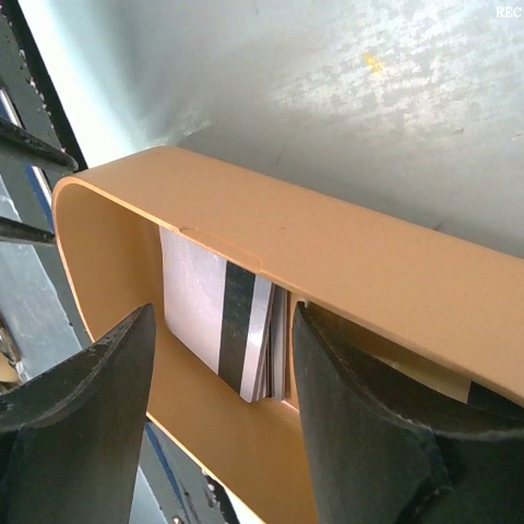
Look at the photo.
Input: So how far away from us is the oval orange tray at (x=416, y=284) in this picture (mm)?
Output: Measured from the camera, the oval orange tray at (x=416, y=284) is 86 mm away.
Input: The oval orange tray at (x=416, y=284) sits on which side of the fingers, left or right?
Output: In this image, the oval orange tray at (x=416, y=284) sits on the gripper's right.
